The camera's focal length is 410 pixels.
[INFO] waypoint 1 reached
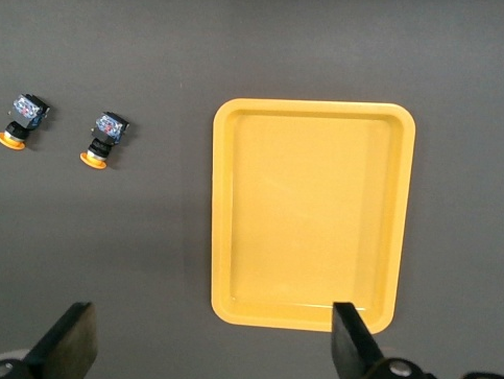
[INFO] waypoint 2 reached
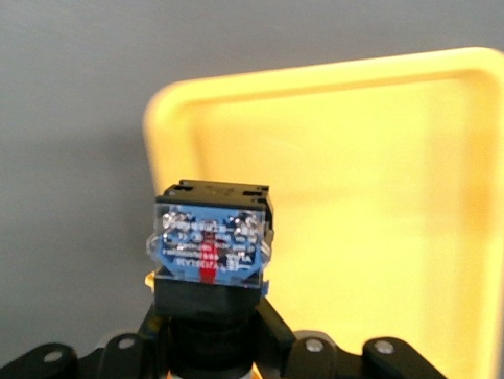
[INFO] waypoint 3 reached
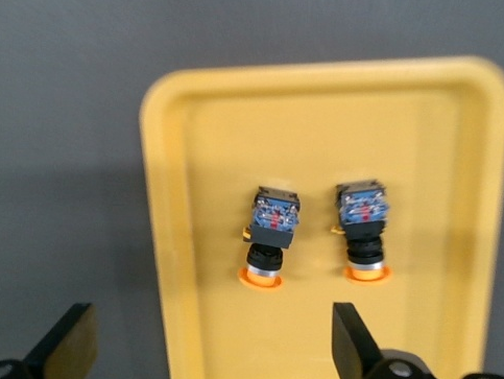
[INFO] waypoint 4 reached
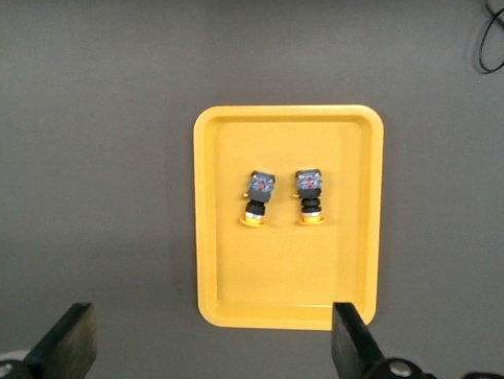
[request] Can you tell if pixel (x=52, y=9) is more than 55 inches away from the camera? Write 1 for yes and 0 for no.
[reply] 0
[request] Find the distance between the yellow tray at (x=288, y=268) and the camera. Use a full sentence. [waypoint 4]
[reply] The yellow tray at (x=288, y=268) appears at a camera distance of 24.9 inches.
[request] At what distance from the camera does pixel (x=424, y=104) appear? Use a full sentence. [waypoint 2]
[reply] The distance from the camera to pixel (x=424, y=104) comes out to 12.1 inches.
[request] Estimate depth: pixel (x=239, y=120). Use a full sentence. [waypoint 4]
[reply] Pixel (x=239, y=120) is at a depth of 23.2 inches.
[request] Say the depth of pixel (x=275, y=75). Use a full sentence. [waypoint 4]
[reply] The depth of pixel (x=275, y=75) is 23.0 inches.
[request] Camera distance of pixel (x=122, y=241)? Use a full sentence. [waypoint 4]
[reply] Pixel (x=122, y=241) is at a depth of 25.3 inches.
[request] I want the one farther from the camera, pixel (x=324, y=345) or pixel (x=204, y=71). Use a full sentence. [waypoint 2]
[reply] Comparing pixel (x=204, y=71) and pixel (x=324, y=345), the more distant object is pixel (x=204, y=71).
